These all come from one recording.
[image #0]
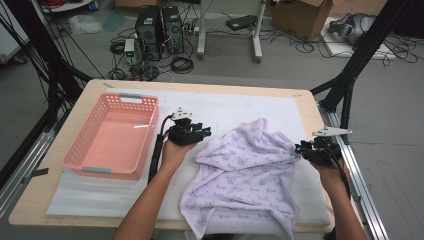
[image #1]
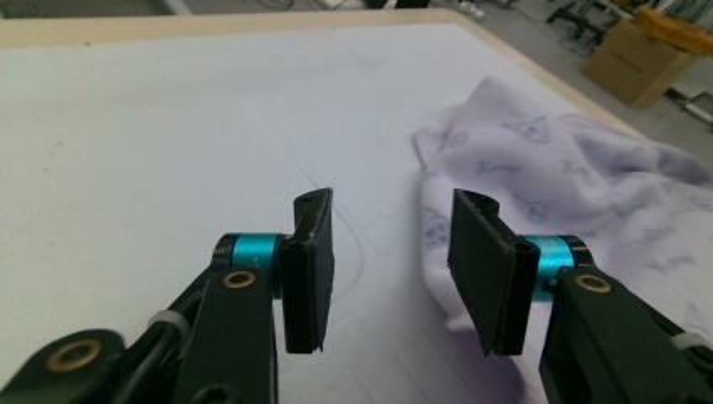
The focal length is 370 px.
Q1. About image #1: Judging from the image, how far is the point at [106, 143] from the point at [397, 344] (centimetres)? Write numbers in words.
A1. Seventeen centimetres.

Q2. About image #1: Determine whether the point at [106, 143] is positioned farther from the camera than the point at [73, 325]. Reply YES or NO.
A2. YES.

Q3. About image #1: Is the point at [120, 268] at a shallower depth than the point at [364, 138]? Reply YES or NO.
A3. YES.

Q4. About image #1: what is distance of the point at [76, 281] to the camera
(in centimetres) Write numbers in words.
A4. Fourteen centimetres.

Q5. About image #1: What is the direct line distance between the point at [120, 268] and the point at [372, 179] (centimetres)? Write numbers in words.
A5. Fourteen centimetres.

